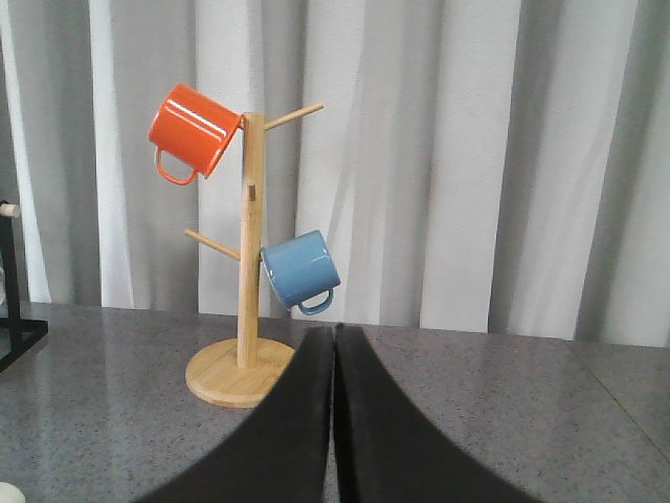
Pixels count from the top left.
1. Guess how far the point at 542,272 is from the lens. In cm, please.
About 70 cm.
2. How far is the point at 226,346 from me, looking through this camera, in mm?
The depth is 619 mm.
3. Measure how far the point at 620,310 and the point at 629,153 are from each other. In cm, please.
~22 cm
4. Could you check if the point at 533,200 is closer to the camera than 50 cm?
no
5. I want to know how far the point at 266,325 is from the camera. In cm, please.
Approximately 71 cm.
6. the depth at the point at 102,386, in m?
It's about 0.55 m away.
